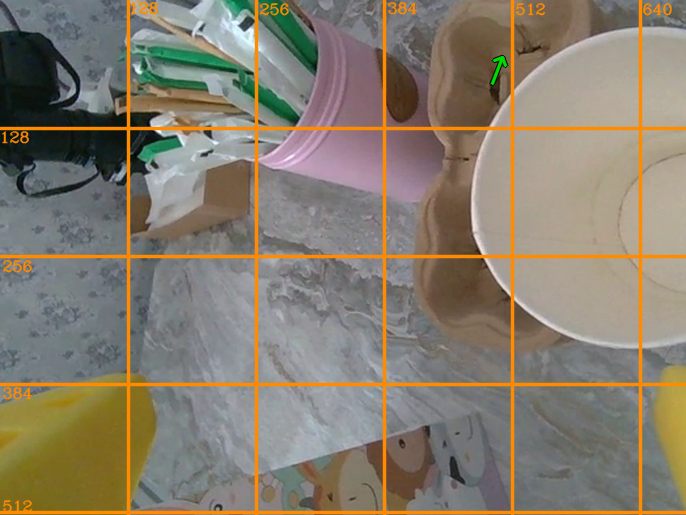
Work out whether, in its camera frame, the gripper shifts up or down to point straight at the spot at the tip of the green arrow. Needs to go up.
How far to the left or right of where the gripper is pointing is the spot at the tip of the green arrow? I'd say 70 millimetres right.
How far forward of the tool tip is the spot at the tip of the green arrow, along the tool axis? Estimated 284 millimetres.
